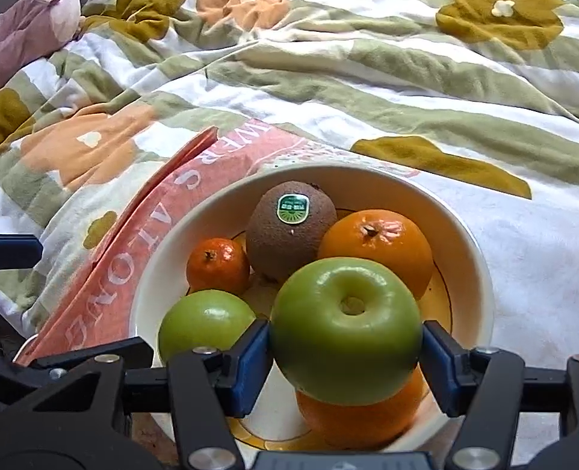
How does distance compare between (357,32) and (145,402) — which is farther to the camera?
(357,32)

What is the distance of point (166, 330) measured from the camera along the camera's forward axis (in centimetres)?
21.5

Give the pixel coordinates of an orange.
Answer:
(363, 413)

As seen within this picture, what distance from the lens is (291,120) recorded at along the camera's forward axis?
27.83 inches

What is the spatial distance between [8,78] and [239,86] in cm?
55.9

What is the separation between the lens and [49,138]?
741mm

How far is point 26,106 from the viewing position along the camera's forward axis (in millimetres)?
803

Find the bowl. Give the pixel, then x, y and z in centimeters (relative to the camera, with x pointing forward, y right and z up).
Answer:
(474,263), at (22.4, 9.8, -1.5)

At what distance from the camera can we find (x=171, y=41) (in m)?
0.929

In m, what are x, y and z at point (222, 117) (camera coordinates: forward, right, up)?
(0.764, -0.120, 0.205)

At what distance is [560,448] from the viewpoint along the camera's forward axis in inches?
2.03

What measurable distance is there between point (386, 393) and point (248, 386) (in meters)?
0.046

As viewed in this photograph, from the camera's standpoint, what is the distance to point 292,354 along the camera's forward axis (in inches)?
5.17

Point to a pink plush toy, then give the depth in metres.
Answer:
(11, 40), 0.822 metres

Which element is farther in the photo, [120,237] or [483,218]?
[120,237]

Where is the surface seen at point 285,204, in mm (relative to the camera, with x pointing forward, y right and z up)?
(262, -2, 18)

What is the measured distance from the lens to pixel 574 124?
1.775ft

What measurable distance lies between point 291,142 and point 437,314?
226mm

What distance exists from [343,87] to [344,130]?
11.1 centimetres
